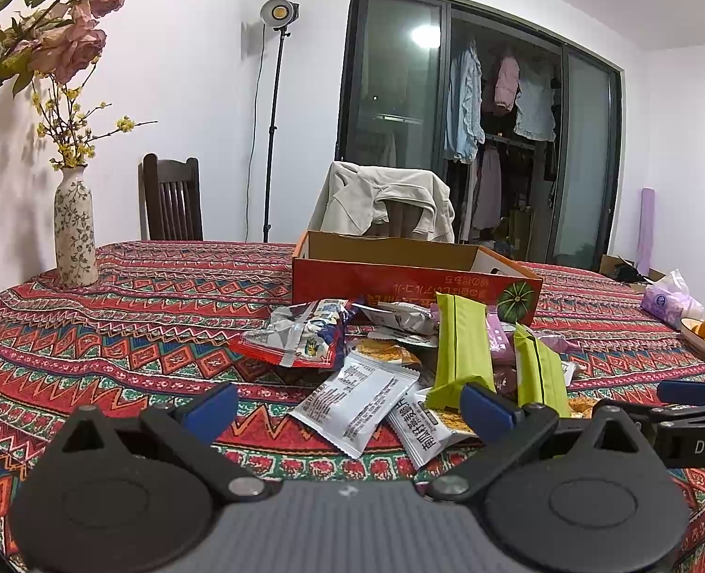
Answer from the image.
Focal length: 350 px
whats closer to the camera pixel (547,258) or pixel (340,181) Pixel (340,181) is nearer.
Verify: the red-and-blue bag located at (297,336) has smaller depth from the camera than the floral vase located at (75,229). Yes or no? yes
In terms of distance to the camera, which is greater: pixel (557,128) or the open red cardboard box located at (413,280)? Pixel (557,128) is farther.
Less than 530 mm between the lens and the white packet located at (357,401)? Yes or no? yes
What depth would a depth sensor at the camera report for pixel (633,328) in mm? Close to 463 mm.
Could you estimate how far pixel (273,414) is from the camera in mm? I'd say 234 mm.
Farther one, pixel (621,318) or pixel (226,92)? Pixel (226,92), it's more distant.
